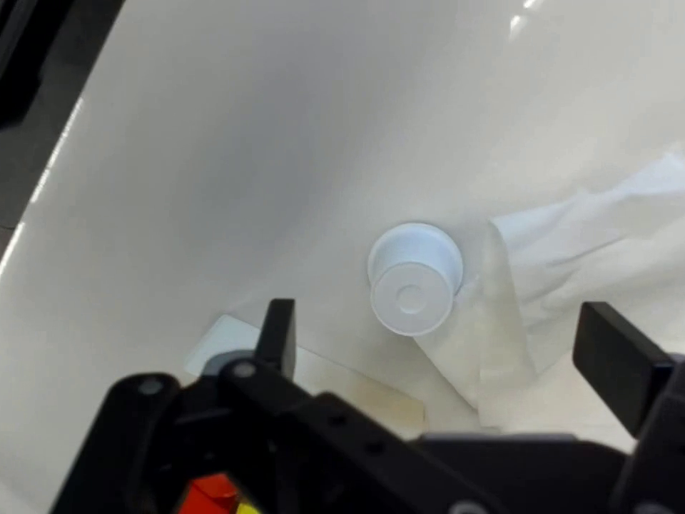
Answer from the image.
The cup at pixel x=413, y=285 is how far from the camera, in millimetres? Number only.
243
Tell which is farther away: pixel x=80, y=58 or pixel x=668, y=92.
pixel x=80, y=58
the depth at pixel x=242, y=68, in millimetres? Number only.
261
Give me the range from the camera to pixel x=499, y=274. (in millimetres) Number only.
274
